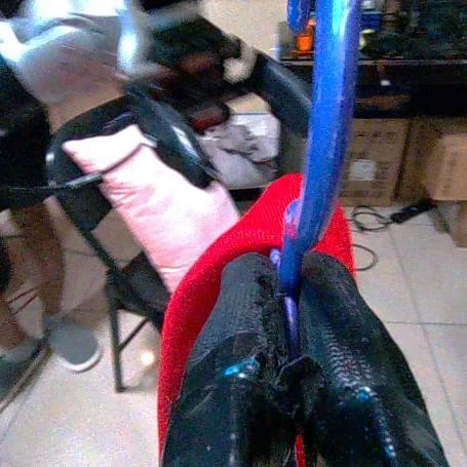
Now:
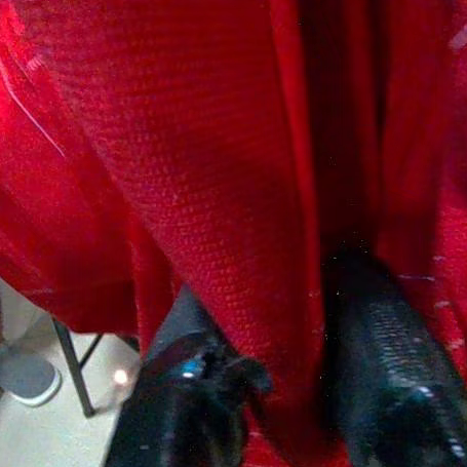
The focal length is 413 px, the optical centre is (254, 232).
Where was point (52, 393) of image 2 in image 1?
[91, 364]
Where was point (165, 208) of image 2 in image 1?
moved
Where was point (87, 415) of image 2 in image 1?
[118, 390]
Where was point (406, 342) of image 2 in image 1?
on the gripper
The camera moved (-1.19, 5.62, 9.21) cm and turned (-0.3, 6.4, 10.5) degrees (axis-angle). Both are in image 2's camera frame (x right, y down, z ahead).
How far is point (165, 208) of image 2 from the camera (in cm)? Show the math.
Same point in image 1: it moved, so can't triangulate
Depth by eye ≈ 5.6 cm
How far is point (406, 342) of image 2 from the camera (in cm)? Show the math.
Same point in image 1: it moves with the camera, so can't triangulate
Depth by eye ≈ 5.7 cm
